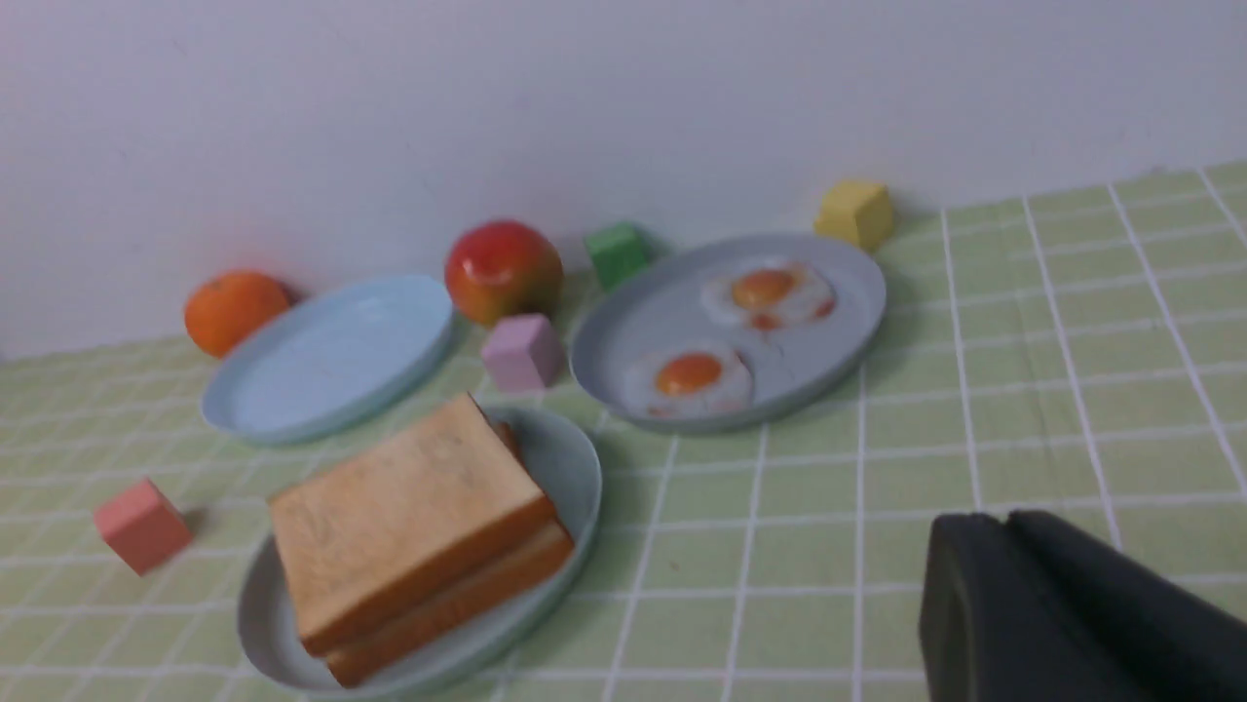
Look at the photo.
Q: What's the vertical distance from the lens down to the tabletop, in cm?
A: It's 28.9 centimetres up.
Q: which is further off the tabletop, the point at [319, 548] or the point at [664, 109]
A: The point at [664, 109] is higher.
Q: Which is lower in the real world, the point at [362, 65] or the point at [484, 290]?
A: The point at [484, 290] is lower.
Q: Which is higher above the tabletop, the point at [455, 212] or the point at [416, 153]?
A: It's the point at [416, 153].
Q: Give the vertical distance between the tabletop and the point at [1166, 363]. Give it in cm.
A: It's 0.0 centimetres up.
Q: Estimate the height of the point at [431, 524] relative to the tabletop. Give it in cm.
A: Its height is 4.4 centimetres.
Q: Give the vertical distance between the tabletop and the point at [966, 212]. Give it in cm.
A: Its height is 0.0 centimetres.
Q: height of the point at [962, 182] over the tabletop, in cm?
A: Its height is 1.5 centimetres.
